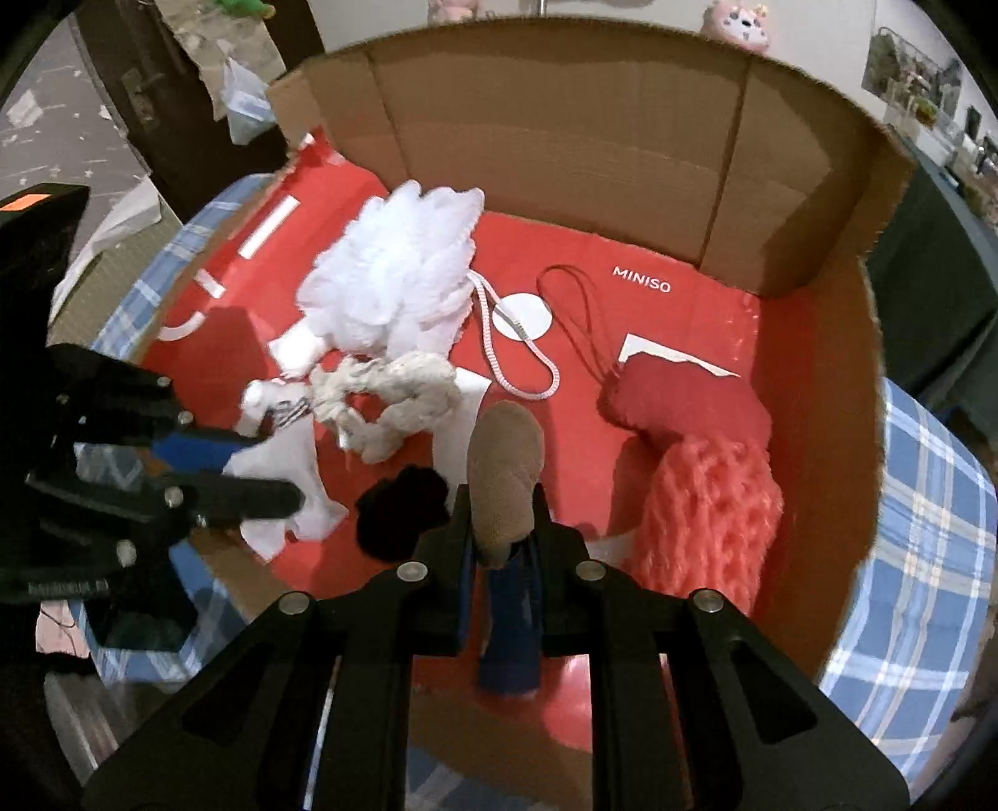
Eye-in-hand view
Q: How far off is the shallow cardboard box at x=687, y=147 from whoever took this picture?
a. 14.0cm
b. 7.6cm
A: a
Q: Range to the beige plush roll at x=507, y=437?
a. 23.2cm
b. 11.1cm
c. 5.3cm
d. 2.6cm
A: b
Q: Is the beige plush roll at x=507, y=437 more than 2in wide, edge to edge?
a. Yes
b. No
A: b
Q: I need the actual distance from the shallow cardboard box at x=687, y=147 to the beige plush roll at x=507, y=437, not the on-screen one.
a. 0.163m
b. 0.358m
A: a
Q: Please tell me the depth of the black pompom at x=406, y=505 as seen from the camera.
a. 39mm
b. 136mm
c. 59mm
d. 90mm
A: b
